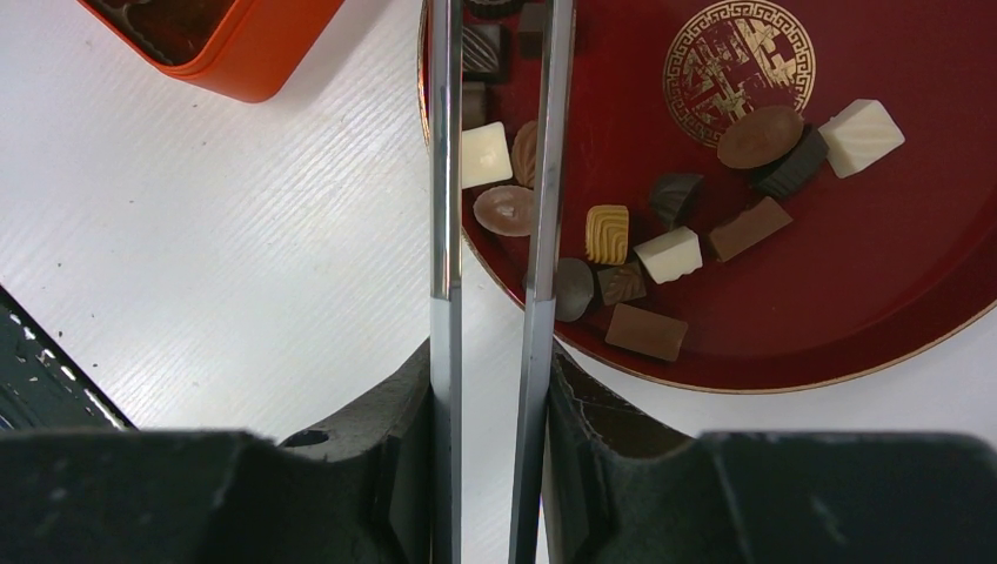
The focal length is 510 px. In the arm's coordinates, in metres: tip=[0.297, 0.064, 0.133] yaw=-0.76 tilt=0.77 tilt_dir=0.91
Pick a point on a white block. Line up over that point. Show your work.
White block: pixel (863, 134)
Spot straight below the gripper: (512, 294)
Error right in the picture ≈ 0.157 m
Error up in the picture ≈ 0.074 m
Picture right, in the arm's axes = (cos(yaw), sin(yaw)) = (cos(-0.76), sin(-0.76)) = (0.725, -0.689)
Picture up, in the arm's axes = (-sin(yaw), cos(yaw)) = (0.689, 0.725)
Move = error right × picture right + error up × picture up = 0.157 × (0.725, -0.689) + 0.074 × (0.689, 0.725) = (0.165, -0.055) m
New position = tip + move = (0.297, 0.064) + (0.165, -0.055) = (0.462, 0.009) m
Distance to move = √(0.165² + (-0.055)²) = 0.174 m
Lined up before the move (within 0.02 m)? 0.174 ≥ 0.02, so no
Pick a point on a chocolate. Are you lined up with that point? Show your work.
Chocolate: pixel (649, 334)
Spot straight below the gripper: (512, 294)
Error right in the picture ≈ 0.067 m
Error up in the picture ≈ -0.020 m
Picture right, in the arm's axes = (cos(yaw), sin(yaw)) = (cos(-0.76), sin(-0.76)) = (0.725, -0.689)
Picture up, in the arm's axes = (-sin(yaw), cos(yaw)) = (0.689, 0.725)
Move = error right × picture right + error up × picture up = 0.067 × (0.725, -0.689) + (-0.020) × (0.689, 0.725) = (0.035, -0.061) m
New position = tip + move = (0.297, 0.064) + (0.035, -0.061) = (0.332, 0.003) m
Distance to move = √(0.035² + (-0.061)²) = 0.070 m
Lined up (within 0.02 m)? 0.070 ≥ 0.02, so no
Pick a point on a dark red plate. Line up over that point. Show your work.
Dark red plate: pixel (870, 279)
Spot straight below the gripper: (512, 294)
Error right in the picture ≈ 0.176 m
Error up in the picture ≈ 0.006 m
Picture right, in the arm's axes = (cos(yaw), sin(yaw)) = (cos(-0.76), sin(-0.76)) = (0.725, -0.689)
Picture up, in the arm's axes = (-sin(yaw), cos(yaw)) = (0.689, 0.725)
Move = error right × picture right + error up × picture up = 0.176 × (0.725, -0.689) + 0.006 × (0.689, 0.725) = (0.132, -0.117) m
New position = tip + move = (0.297, 0.064) + (0.132, -0.117) = (0.429, -0.053) m
Distance to move = √(0.132² + (-0.117)²) = 0.176 m
Lined up before the move (within 0.02 m)? 0.176 ≥ 0.02, so no
